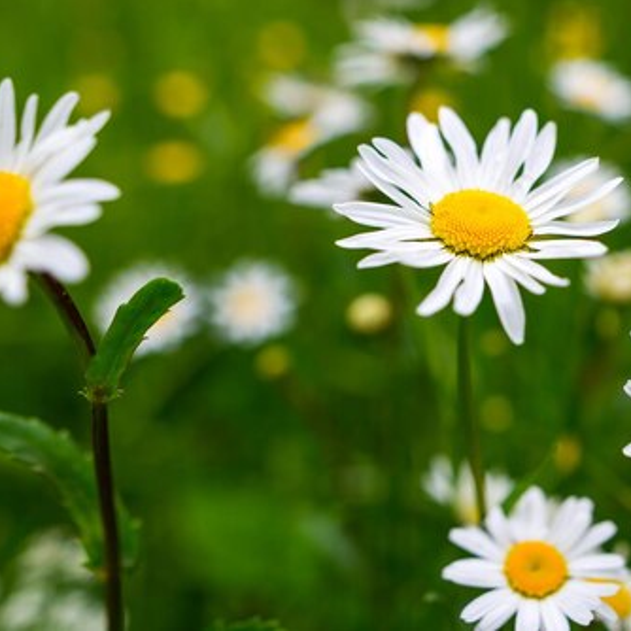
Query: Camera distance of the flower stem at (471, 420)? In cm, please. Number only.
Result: 26
